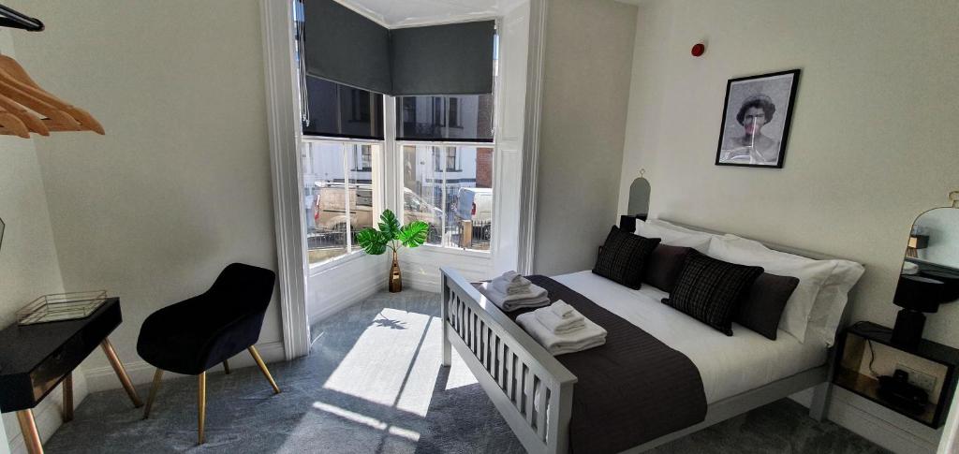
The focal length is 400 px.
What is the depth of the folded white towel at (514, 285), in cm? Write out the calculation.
Endpoints: (492, 283), (531, 283)
True span ≈ 23.4 cm
Span in the image = 531 − 492 = 39 px
Depth = focal length × true span / span in the image = 400 × 23.4 / 39 = 240.0 cm
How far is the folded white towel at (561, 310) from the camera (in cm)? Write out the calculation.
Endpoints: (555, 301), (575, 316)
True span ≈ 12.4 cm
Span in the image = √((575 − 555)² + (316 − 301)²) = 25 px
Depth = focal length × true span / span in the image = 400 × 12.4 / 25 = 198.4 cm
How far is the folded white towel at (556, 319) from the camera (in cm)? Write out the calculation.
Endpoints: (534, 311), (585, 326)
True span ≈ 25.4 cm
Span in the image = √((585 − 534)² + (326 − 311)²) = 53 px
Depth = focal length × true span / span in the image = 400 × 25.4 / 53 = 191.7 cm
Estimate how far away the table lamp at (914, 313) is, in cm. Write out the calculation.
Endpoints: (923, 276), (905, 347)
True span ≈ 34.8 cm
Span in the image = √((923 − 905)² + (347 − 276)²) = 73 px
Depth = focal length × true span / span in the image = 400 × 34.8 / 73 = 190.7 cm
